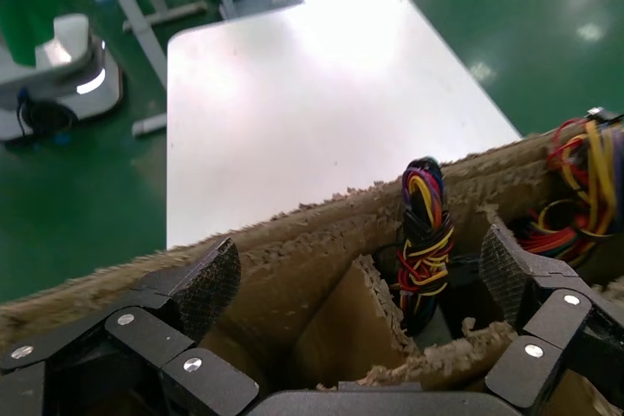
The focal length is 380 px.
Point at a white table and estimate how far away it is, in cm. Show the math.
Position in the image: (326, 104)
Edges: (167, 143), (453, 53)
Apparent size = sqrt((453 - 167)^2 + (143 - 53)^2) = 300 px
True size ≈ 58.9 cm
Depth = focal length * true size / apparent size = 380 * 58.9 / 300 = 74.6 cm
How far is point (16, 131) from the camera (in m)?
1.677
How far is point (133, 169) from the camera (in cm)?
160.6
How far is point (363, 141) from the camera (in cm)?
64.7
